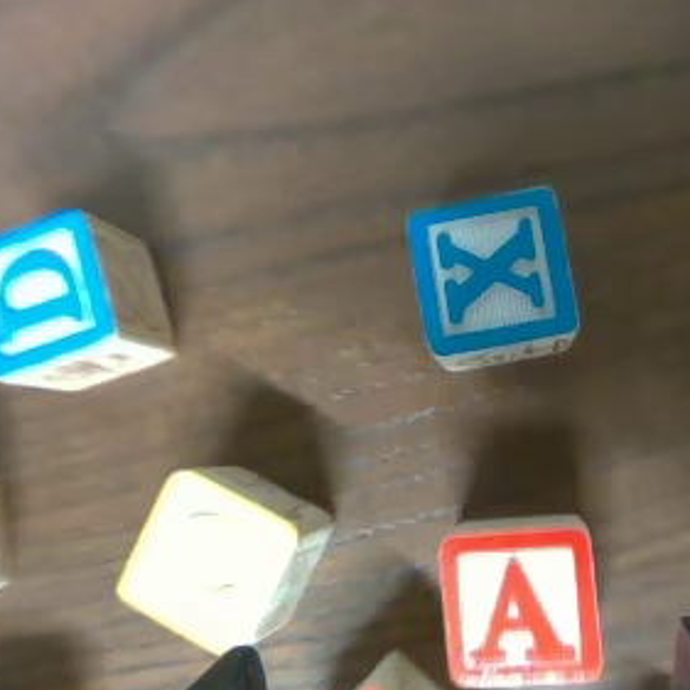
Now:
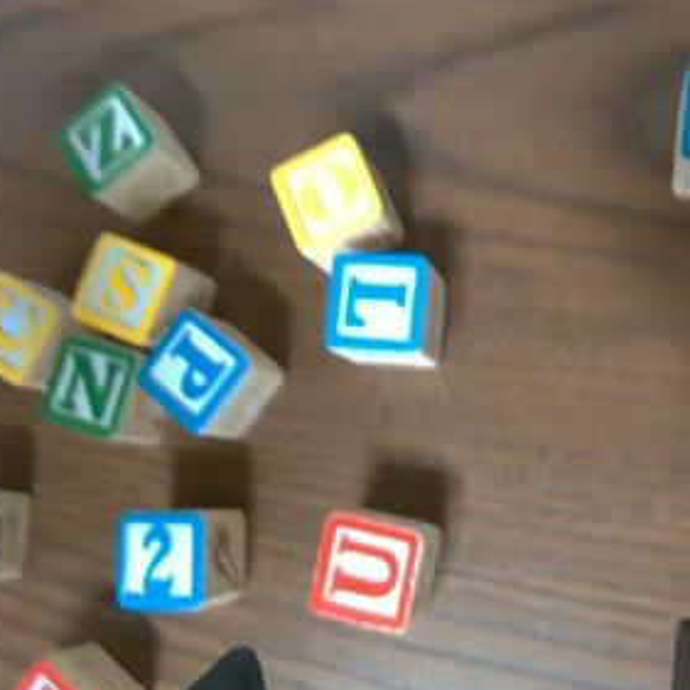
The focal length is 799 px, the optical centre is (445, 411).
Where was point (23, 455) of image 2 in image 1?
out of view
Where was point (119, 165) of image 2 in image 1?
out of view
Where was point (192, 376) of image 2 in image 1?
out of view
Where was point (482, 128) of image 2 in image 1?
out of view
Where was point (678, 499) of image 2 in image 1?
out of view
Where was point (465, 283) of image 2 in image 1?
out of view
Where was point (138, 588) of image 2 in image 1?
out of view
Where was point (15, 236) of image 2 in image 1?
out of view
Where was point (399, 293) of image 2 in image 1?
out of view
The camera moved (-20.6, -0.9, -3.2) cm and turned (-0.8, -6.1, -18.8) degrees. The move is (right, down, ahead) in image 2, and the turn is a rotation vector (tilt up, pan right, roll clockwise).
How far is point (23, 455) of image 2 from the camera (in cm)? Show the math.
In image 1: out of view, so can't triangulate
Estimated depth ≈ 29.5 cm
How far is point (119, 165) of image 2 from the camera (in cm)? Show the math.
In image 1: out of view, so can't triangulate
Estimated depth ≈ 26.4 cm
